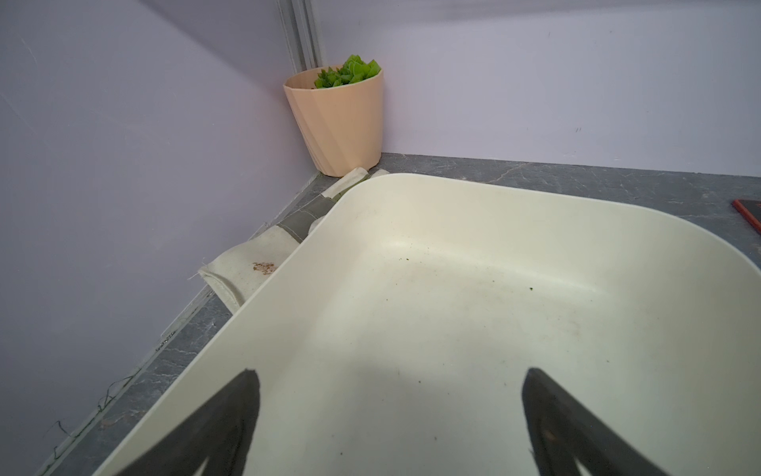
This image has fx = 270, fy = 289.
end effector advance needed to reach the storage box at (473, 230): 6.1in
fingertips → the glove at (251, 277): 8.3in
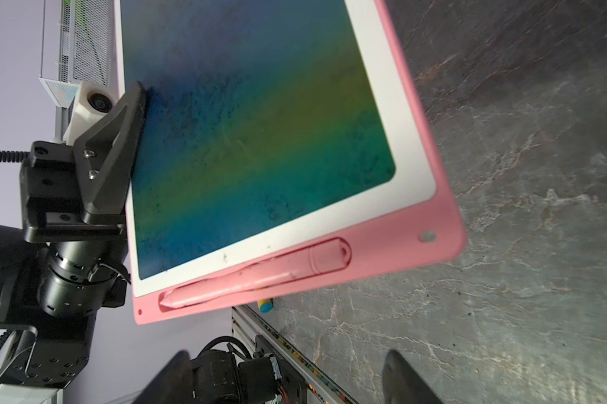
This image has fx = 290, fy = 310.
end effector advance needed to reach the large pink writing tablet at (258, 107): 2.6in
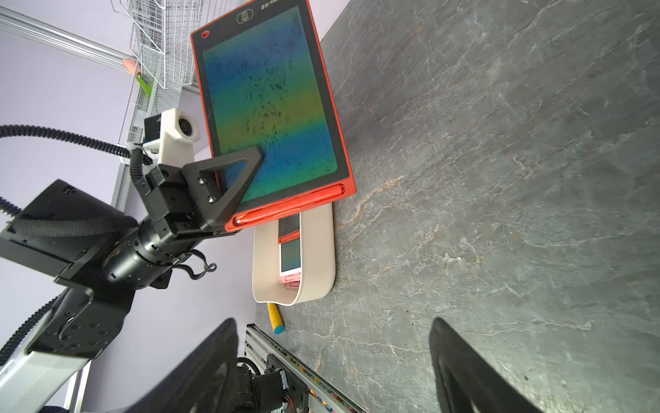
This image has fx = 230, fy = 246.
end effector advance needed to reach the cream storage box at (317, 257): 9.9in
